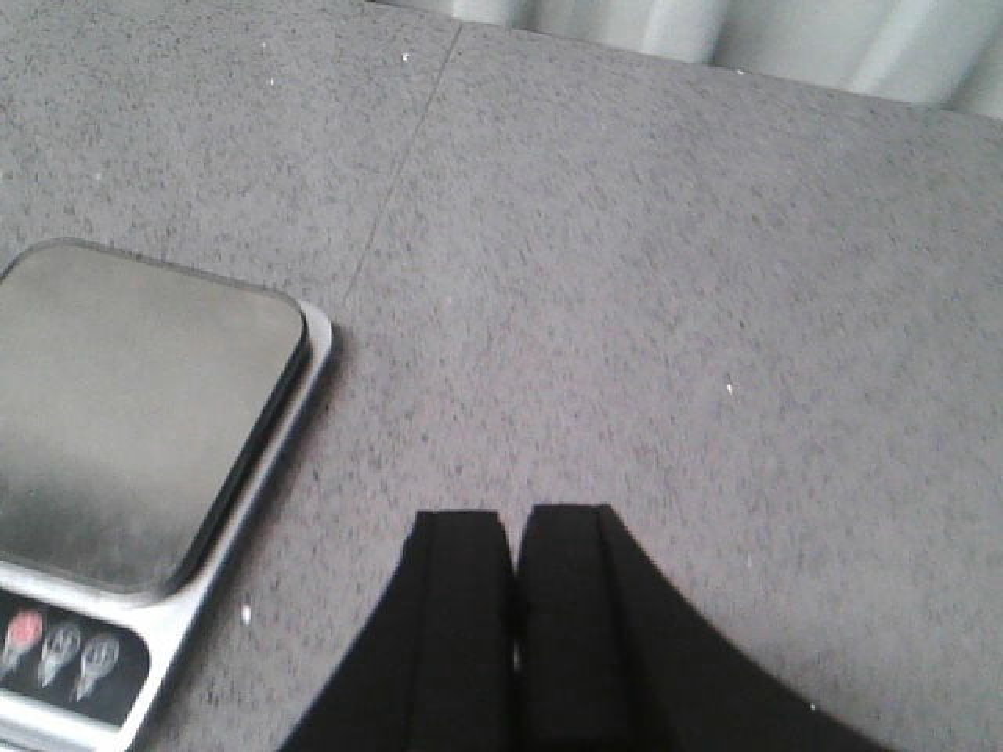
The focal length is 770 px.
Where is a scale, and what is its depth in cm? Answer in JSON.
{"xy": [159, 383], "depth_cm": 31.4}
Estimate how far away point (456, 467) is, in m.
0.34
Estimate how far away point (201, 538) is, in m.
0.28
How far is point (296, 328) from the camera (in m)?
0.33
